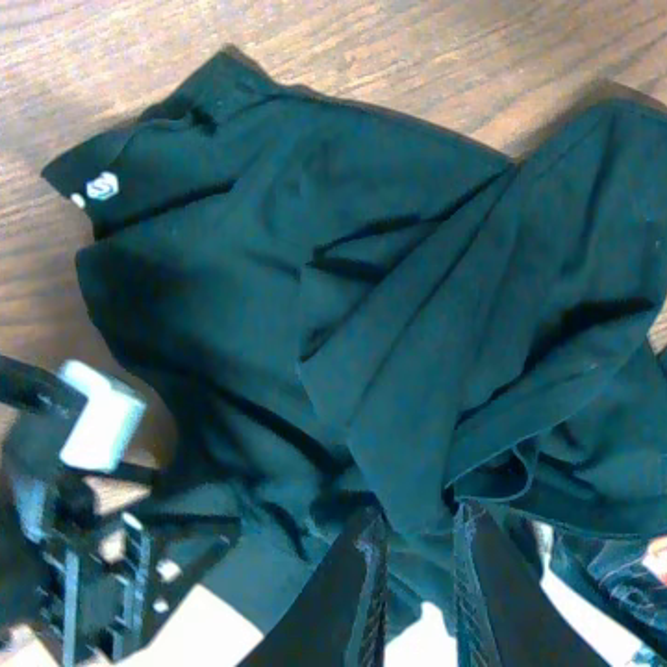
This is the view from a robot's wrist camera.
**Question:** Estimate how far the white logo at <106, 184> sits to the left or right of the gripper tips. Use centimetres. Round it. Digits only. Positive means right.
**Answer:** -20

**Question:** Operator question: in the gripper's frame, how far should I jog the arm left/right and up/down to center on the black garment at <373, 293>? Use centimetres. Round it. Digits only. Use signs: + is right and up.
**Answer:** (-3, -6)

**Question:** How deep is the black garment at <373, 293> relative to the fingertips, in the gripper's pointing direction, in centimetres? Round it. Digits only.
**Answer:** 27

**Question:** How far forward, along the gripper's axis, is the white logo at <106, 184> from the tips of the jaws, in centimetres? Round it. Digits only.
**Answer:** 32

